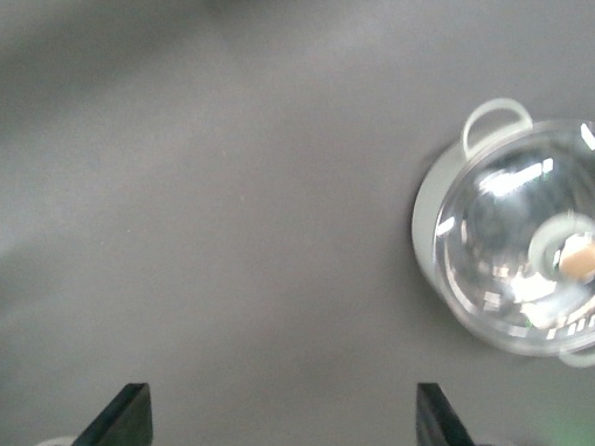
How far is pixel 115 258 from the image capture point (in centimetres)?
62.8

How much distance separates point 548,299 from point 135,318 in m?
0.545

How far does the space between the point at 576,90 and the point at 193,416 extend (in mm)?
681

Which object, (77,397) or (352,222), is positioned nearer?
(352,222)

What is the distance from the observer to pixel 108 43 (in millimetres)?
573

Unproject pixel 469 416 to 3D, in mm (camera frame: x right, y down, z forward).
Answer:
(250, 281, 640)

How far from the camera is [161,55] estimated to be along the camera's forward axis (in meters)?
0.571

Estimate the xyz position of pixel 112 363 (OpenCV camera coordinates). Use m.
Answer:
(-0.272, 0.208, 0.660)

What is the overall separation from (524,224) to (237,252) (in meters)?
0.367

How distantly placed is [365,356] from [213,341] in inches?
8.55

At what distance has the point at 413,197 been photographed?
1.917 ft

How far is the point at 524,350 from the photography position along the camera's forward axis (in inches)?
19.08

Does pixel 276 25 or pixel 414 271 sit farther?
pixel 414 271

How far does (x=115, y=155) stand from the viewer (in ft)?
1.967

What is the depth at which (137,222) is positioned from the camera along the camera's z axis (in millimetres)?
615

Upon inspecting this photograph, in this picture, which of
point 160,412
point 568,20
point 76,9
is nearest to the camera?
point 568,20

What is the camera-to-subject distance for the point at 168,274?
0.627 m

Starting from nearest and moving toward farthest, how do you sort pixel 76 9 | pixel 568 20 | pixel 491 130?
pixel 491 130 → pixel 568 20 → pixel 76 9

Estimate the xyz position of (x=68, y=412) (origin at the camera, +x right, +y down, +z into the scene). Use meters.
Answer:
(-0.351, 0.291, 0.682)

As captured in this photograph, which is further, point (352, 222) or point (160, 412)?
point (160, 412)

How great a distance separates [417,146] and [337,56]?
149 millimetres

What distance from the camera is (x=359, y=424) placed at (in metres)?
0.653

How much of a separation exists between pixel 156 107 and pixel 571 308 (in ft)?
1.800
